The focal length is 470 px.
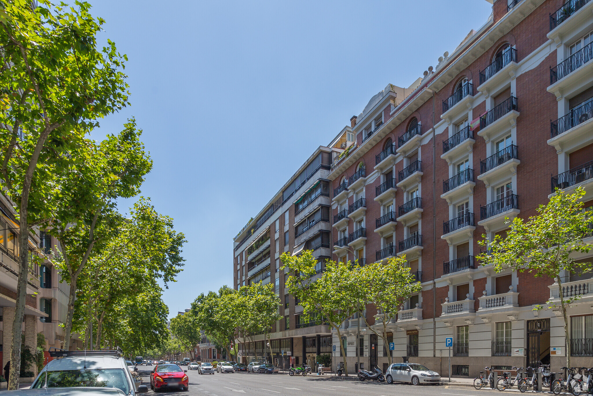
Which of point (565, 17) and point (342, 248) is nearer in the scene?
point (565, 17)

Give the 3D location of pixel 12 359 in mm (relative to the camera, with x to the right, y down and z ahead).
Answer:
(-7162, 4084, 11984)

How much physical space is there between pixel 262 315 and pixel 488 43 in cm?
4314

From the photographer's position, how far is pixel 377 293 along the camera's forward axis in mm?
34906

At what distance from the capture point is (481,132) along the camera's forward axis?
1184 inches

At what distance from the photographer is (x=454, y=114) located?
3394 cm

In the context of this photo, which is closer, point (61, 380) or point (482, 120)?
point (61, 380)

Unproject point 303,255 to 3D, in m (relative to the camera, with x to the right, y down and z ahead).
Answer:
(0.71, 5.53, 45.47)

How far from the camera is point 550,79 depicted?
25875 mm

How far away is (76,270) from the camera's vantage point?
2248cm

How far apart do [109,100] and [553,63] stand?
2374 centimetres

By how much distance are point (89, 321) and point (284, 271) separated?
123 feet

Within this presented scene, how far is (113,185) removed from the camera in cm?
1864

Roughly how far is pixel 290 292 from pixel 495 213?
21265 mm

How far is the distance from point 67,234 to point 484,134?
80.3 feet

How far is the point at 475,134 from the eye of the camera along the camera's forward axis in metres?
31.7

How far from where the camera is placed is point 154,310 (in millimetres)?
60062

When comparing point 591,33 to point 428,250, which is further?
point 428,250

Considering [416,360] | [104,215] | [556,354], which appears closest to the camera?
[104,215]

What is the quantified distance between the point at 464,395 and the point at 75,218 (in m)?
16.1

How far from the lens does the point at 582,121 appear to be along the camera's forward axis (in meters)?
23.6

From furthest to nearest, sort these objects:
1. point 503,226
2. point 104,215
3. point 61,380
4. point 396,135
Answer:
1. point 396,135
2. point 503,226
3. point 104,215
4. point 61,380

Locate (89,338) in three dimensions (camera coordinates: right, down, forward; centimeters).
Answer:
(-2050, 1387, 4703)
